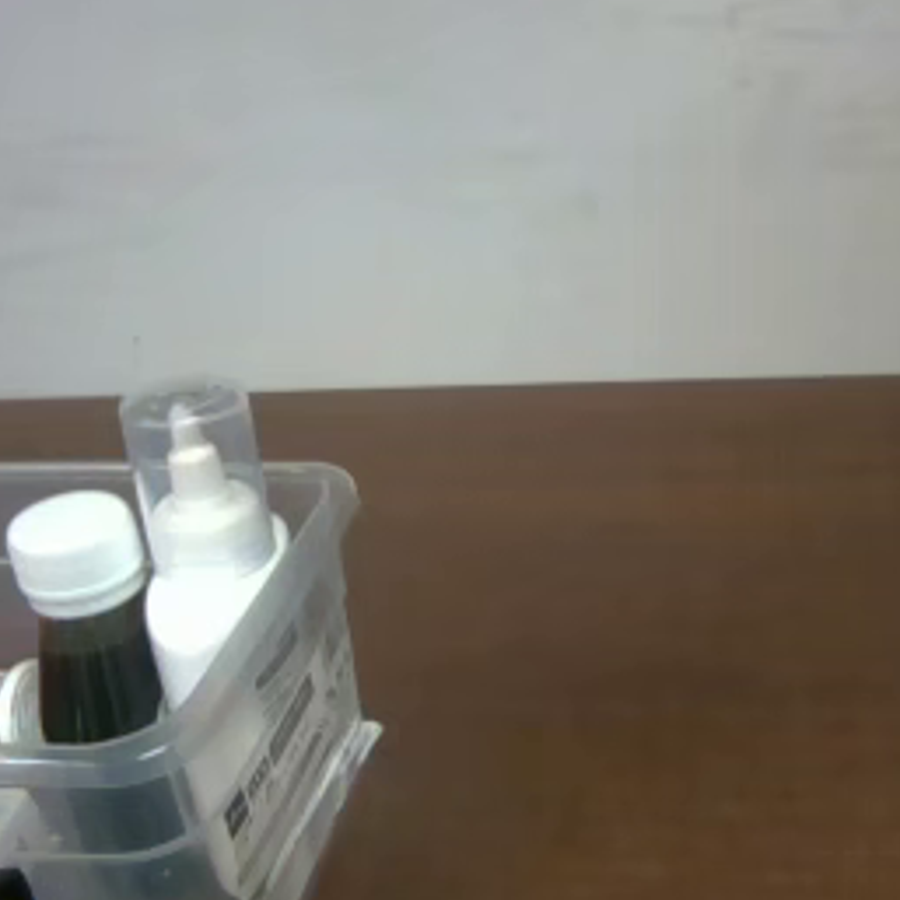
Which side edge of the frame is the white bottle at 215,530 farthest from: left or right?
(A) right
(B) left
A
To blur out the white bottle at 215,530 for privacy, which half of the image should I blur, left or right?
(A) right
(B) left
B
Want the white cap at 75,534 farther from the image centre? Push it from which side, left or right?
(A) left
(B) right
B
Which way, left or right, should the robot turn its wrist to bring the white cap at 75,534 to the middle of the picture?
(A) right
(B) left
B
